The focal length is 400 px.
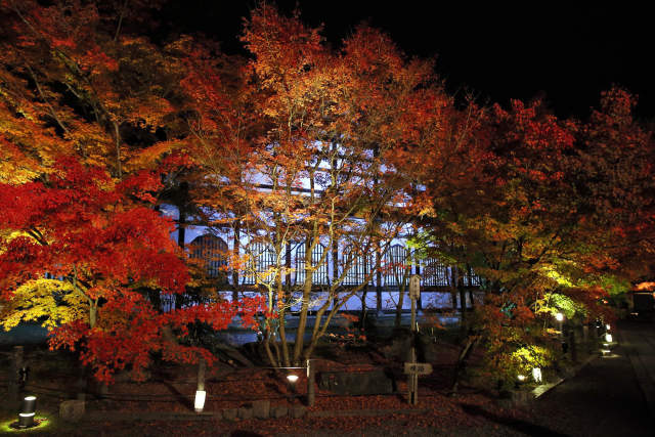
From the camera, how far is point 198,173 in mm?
13688

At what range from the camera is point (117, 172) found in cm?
1113

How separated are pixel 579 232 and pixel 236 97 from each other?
1075cm

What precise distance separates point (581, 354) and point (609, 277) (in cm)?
389

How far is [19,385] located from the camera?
941 cm

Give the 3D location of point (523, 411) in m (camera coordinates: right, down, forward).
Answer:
(4.60, 4.54, 9.28)

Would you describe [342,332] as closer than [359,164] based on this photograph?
No

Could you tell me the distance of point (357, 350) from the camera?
15.8 metres

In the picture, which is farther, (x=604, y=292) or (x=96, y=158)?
(x=604, y=292)

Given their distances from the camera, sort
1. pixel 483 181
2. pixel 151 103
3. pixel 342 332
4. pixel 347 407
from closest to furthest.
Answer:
pixel 347 407
pixel 151 103
pixel 483 181
pixel 342 332

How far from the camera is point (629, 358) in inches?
683

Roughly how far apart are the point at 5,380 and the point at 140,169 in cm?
617

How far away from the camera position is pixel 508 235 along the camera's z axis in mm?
11203

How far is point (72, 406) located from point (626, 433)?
1135 centimetres

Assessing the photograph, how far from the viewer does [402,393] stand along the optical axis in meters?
10.2

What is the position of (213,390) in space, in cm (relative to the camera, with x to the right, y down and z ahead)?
(-305, 459, 1055)

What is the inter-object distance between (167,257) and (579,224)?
1067 cm

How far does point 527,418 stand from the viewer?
8844 mm

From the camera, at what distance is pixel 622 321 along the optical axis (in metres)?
37.3

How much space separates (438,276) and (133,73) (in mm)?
18431

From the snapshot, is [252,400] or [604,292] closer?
[252,400]

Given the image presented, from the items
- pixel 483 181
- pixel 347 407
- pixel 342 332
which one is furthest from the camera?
pixel 342 332

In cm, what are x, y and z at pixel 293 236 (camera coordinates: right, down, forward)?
(-105, 56, 1207)
